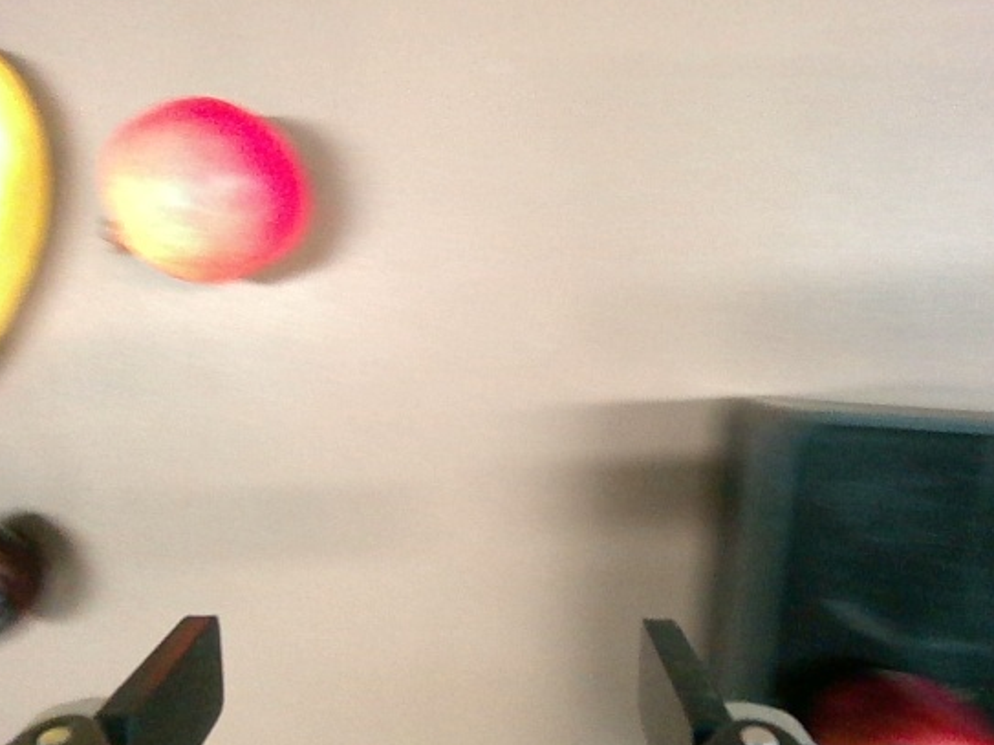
which way from the pinkish-red round fruit @ (202, 183) is the gripper in the image, left or right?
(A) left
(B) right
Answer: (B) right
Pick right or left: which side of the pinkish-red round fruit @ (202, 183) is the apple @ (874, 711) on in the image?
(A) left
(B) right
Answer: (B) right
Would the fingertips undershoot the level of the apple @ (874, 711) were the gripper moved 0.06 m forward along its axis?
(A) No
(B) Yes
Answer: (B) Yes
Judging by the image, which way, down or up, should the pinkish-red round fruit @ (202, 183) go to reach the apple @ (874, 711)?
(A) down
(B) up
Answer: (A) down
